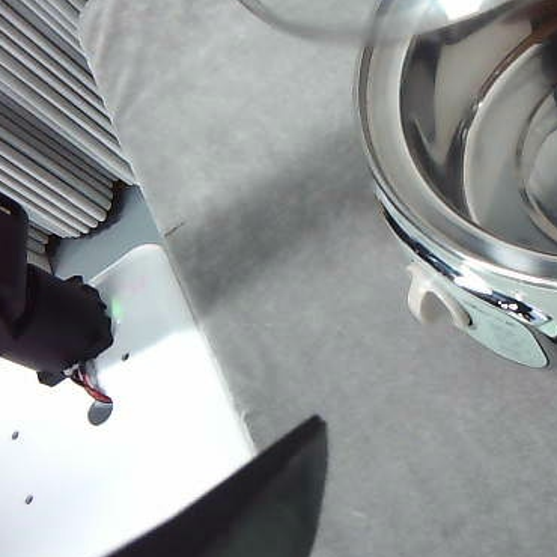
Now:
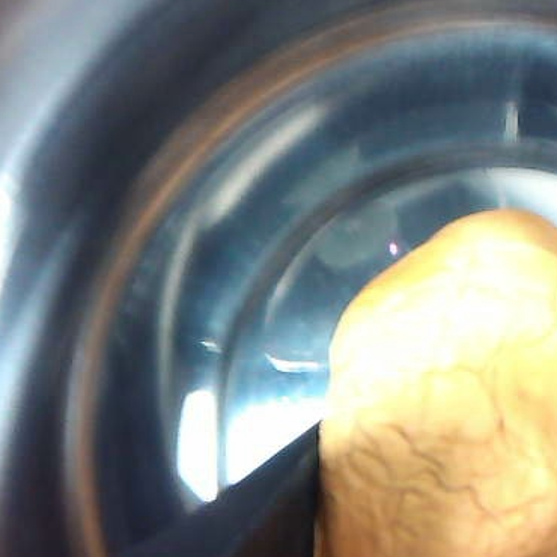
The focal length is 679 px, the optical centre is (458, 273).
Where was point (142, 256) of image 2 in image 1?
[496, 95]
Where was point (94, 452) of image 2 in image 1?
[473, 166]
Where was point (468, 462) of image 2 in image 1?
out of view
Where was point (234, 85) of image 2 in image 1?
[540, 23]
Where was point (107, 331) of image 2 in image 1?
[481, 122]
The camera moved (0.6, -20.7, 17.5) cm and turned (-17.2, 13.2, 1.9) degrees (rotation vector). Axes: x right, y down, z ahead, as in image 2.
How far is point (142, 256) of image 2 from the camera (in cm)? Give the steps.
Same point in image 1: (496, 95)
Lens distortion: small
Corrected for the turn = (496, 95) rotated by (17.2, -13.2, -1.9) degrees = (321, -154)
Shift in y = -154 - 256 = -410 px
Pixels from centre = -154 - 273 = -427 px
Depth = (focal length * move down - pixels from centre * move ahead) / shift = (679 * (-20.7) - (-427) * 17.5) / (-410) = (-14055.3 - (-7472.5)) / (-410) = -6582.8 / (-410) = 16.1 cm
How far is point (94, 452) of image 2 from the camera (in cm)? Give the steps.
Same point in image 1: (473, 166)
Lens distortion: small
Corrected for the turn = (473, 166) rotated by (17.2, -13.2, -1.9) degrees = (299, -65)
Shift in y = -65 - 452 = -517 px
Pixels from centre = -65 - 273 = -338 px
Depth = (focal length * move down - pixels from centre * move ahead) / shift = (679 * (-20.7) - (-338) * 17.5) / (-517) = (-14055.3 - (-5915)) / (-517) = -8140.3 / (-517) = 15.7 cm
